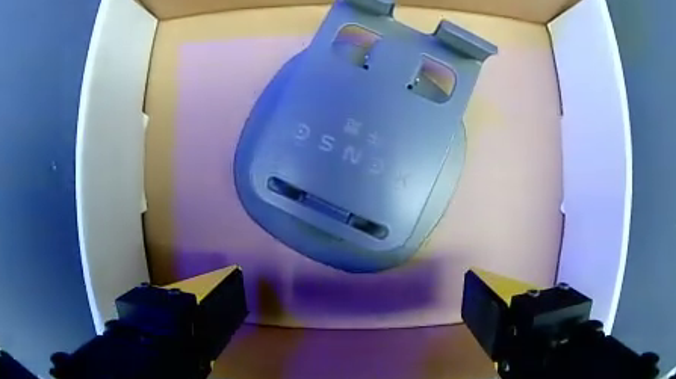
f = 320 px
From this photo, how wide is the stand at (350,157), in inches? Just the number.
3.1
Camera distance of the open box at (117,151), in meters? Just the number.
0.105
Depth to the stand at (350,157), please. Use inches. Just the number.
3.9
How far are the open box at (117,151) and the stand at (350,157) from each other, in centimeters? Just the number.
9.7
